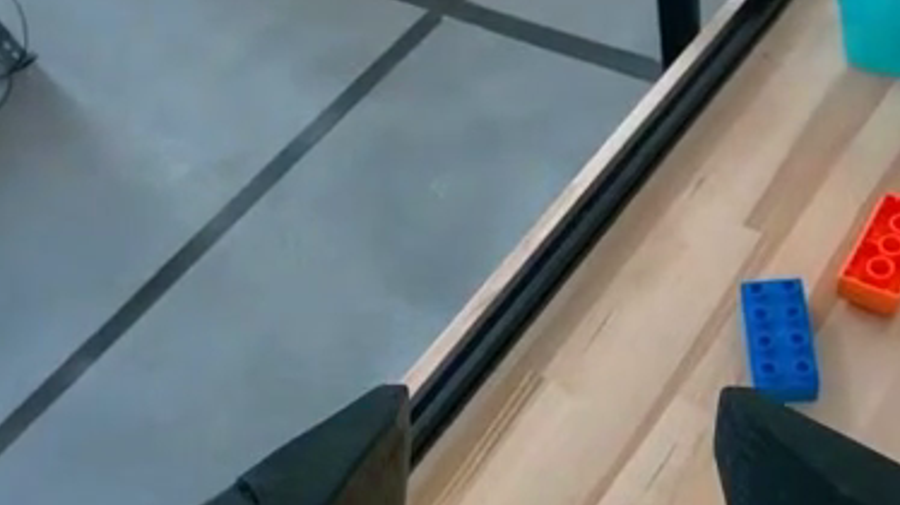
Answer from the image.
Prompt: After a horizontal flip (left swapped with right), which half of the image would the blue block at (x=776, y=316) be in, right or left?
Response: left

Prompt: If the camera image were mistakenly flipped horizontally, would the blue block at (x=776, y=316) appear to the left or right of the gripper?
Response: left

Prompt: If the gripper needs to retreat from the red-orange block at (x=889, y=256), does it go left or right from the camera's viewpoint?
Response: left

